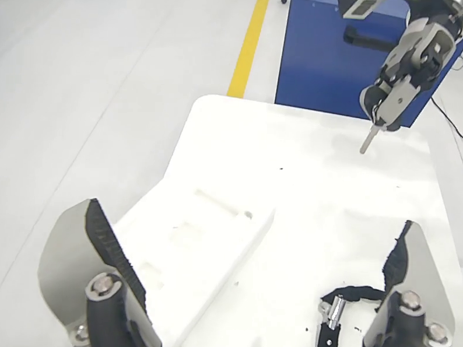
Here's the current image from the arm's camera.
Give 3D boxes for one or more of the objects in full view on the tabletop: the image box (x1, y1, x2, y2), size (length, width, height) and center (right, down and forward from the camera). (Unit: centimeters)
black curved plastic part: [321, 285, 385, 304], [10.4, 2.3, 1.5], [19.9, 20.1, 42.4] cm

